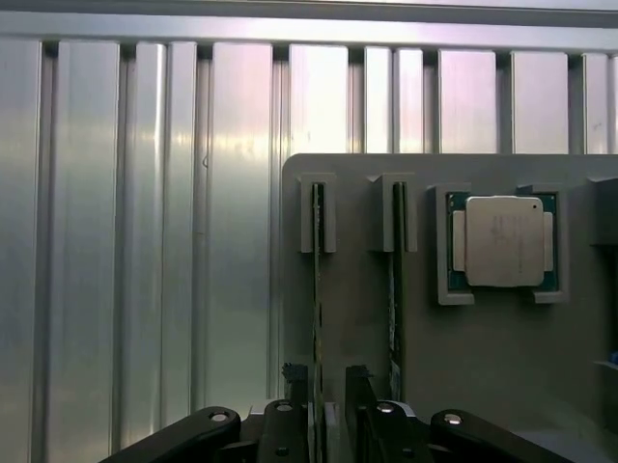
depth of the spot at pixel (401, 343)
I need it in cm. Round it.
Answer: 17 centimeters.
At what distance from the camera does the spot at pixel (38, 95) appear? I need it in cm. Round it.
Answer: 19 centimeters.
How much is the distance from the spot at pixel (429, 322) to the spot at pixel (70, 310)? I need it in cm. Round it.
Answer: 18 centimeters.
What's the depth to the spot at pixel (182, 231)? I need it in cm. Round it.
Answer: 20 centimeters.
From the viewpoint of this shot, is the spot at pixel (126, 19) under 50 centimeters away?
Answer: Yes.
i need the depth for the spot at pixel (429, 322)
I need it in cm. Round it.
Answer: 19 centimeters.
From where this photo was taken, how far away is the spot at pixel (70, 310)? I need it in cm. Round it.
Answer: 19 centimeters.
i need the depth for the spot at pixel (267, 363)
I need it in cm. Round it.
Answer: 19 centimeters.
